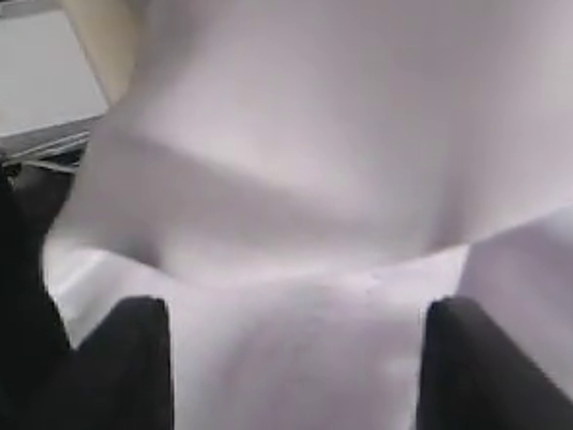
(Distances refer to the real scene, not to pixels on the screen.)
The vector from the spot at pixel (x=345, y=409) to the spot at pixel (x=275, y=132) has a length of 5 centimeters.
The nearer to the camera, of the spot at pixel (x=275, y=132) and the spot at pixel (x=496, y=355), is the spot at pixel (x=496, y=355).
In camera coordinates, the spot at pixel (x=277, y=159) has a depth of 13 centimeters.
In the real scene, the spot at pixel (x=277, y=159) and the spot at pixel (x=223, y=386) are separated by 4 centimeters, point to point.
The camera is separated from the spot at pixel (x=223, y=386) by 15 centimeters.
